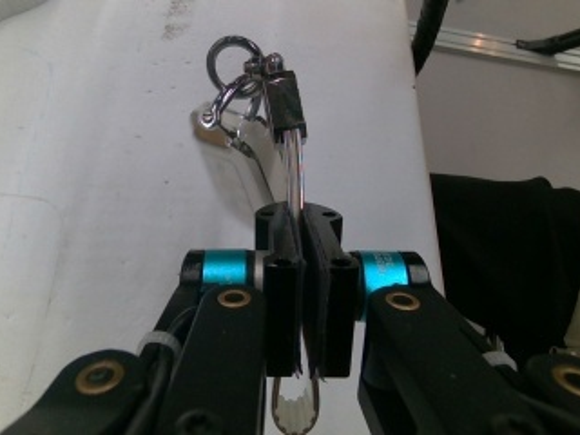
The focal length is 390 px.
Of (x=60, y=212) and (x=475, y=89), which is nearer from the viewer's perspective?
(x=60, y=212)

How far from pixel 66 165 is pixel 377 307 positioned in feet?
0.910

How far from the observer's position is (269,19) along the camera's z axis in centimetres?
35.2

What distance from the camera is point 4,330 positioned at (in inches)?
9.04

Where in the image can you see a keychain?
[285, 109]

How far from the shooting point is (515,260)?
0.416m

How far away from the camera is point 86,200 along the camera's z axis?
10.51 inches

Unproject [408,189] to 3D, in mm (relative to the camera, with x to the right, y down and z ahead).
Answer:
(91, -22, 312)

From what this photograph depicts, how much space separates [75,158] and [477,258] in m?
0.392

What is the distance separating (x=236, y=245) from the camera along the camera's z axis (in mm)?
273

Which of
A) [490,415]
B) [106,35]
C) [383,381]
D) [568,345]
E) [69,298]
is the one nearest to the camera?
[490,415]

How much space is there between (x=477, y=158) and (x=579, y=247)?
34.24 inches

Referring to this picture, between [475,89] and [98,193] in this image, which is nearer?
[98,193]

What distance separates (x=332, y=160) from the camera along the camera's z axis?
1.017 ft

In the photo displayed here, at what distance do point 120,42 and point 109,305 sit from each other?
0.219 meters

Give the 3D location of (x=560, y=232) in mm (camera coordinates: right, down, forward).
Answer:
(269, 15, 414)

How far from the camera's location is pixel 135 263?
25.7 cm

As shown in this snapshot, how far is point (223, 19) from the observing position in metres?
0.345
